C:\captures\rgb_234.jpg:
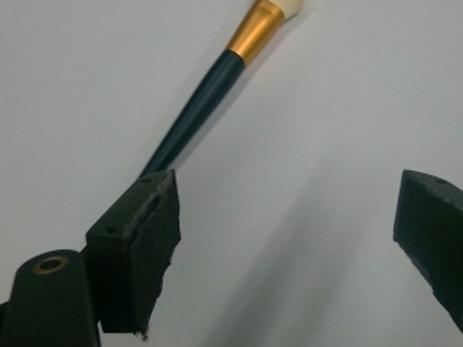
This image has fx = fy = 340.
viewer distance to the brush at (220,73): 7.9 in
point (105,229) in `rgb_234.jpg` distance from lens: 2.8 in
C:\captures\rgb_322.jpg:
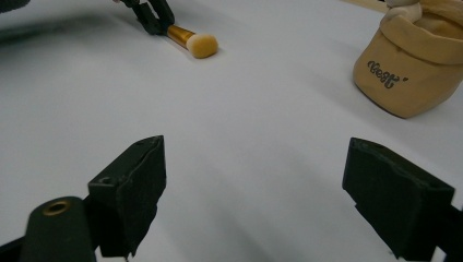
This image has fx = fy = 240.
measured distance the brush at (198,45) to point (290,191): 7.8 in
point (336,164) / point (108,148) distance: 7.5 in
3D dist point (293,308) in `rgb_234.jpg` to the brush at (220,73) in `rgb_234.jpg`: 5.3 in
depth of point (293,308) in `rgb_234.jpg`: 6.2 in
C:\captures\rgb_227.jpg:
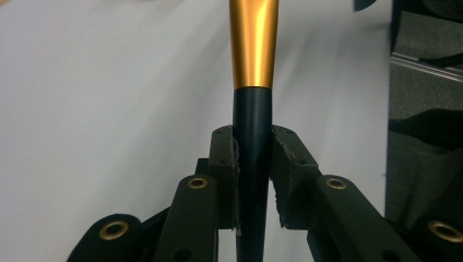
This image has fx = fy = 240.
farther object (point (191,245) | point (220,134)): point (220,134)
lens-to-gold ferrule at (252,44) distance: 3.4 in
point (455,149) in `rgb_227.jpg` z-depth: 13.4 in
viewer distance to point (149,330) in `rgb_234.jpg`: 6.4 in
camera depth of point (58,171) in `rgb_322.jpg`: 7.7 in
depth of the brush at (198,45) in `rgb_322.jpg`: 11.0 in
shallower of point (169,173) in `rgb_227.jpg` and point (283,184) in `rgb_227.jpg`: point (283,184) in `rgb_227.jpg`
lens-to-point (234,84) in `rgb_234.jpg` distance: 8.3 in
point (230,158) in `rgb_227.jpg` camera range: 2.9 in
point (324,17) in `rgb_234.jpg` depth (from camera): 8.8 in
